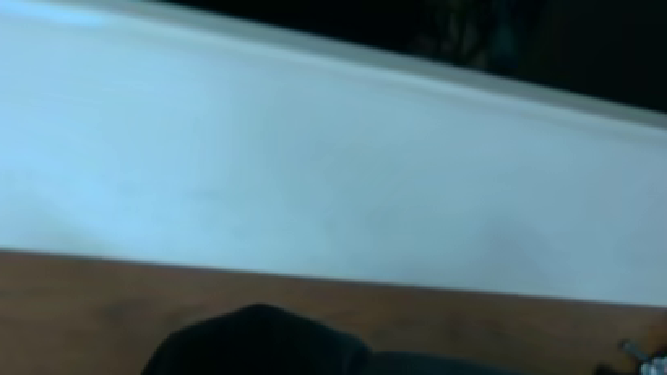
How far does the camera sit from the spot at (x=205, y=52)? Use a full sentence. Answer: The distance from the camera to the spot at (x=205, y=52) is 24.1 inches.
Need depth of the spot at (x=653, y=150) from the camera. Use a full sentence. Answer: Along the camera's viewing axis, the spot at (x=653, y=150) is 32.6 inches out.
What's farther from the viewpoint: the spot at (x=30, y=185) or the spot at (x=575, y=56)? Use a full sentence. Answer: Of the spot at (x=30, y=185) and the spot at (x=575, y=56), the one farther from the camera is the spot at (x=575, y=56).
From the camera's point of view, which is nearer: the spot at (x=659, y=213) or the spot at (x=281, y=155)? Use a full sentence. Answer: From the camera's viewpoint, the closer of the spot at (x=659, y=213) and the spot at (x=281, y=155) is the spot at (x=281, y=155).
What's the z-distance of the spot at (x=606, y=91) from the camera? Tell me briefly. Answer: The spot at (x=606, y=91) is at a depth of 34.8 inches.
